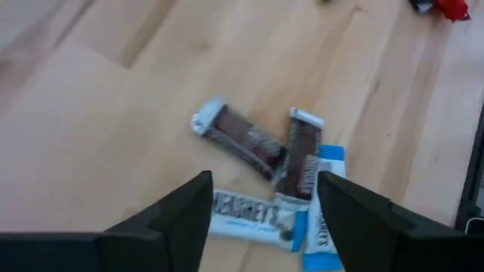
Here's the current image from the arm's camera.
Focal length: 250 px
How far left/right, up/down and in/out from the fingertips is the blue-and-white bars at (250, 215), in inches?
0.2 inches left, 2.1 inches down and 1.8 inches forward
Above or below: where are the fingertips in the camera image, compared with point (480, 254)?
above
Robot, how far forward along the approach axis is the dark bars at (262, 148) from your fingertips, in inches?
2.6 inches
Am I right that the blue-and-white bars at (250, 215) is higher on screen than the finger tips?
no
